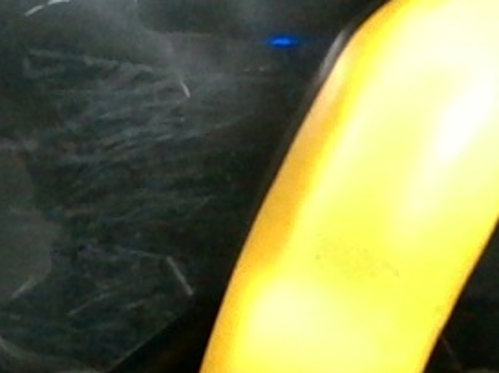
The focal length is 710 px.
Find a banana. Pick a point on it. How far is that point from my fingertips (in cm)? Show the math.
Where the fingertips would meet: pixel (303, 361), depth ≈ 16.4 cm
Banana: pixel (397, 178), depth ≈ 10.9 cm
Forward = object depth - fingertip depth = 10.9 - 16.4 = -5.5 cm
Right of the fingertips ≈ 1.8 cm
Down from the fingertips ≈ -4.9 cm
Total distance = √(forward² + right² + down²) = √((-5.5)² + 1.8² + (-4.9)²) = 7.6 cm
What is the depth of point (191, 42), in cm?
14.2
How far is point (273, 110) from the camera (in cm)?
14.4
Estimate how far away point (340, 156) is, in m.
0.109
